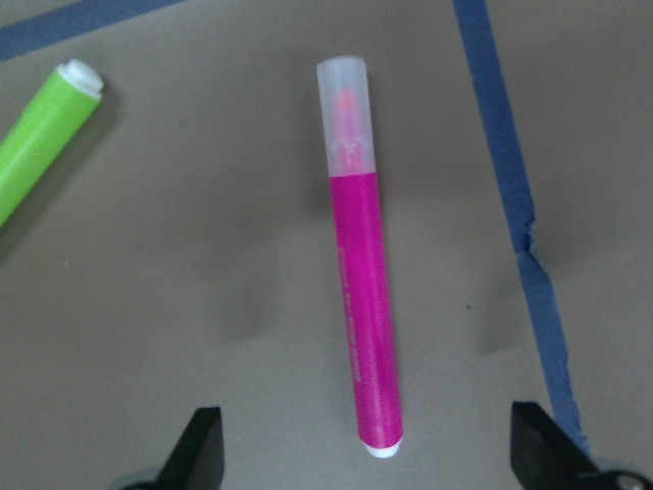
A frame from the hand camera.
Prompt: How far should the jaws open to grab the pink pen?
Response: 0.015 m

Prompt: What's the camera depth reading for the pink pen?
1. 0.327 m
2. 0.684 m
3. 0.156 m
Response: 3.

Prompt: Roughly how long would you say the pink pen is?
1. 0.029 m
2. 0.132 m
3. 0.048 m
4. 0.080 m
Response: 2.

